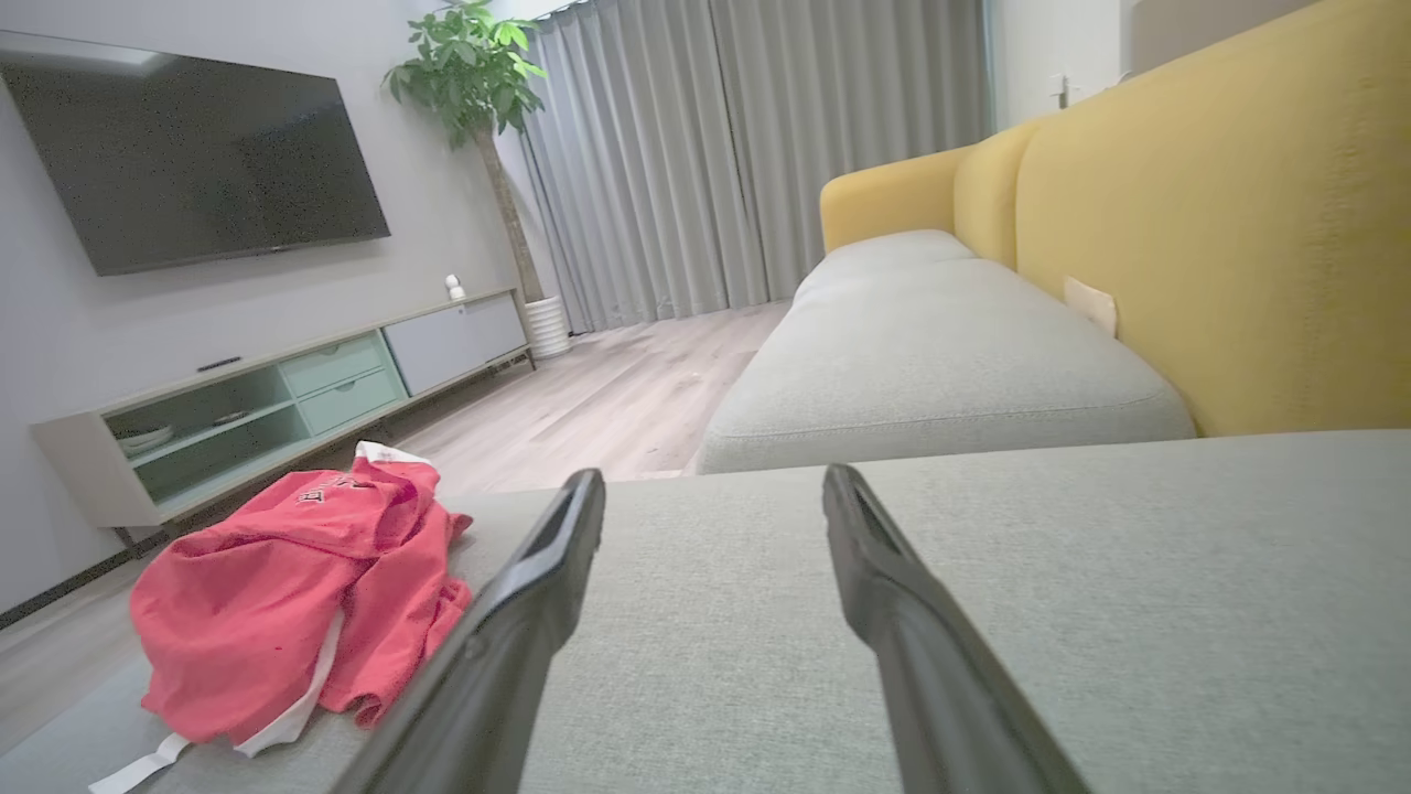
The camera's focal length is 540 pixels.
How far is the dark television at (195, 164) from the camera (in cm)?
196.4
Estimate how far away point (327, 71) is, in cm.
247.7
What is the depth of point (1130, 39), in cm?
131.6
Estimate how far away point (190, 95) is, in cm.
186.3
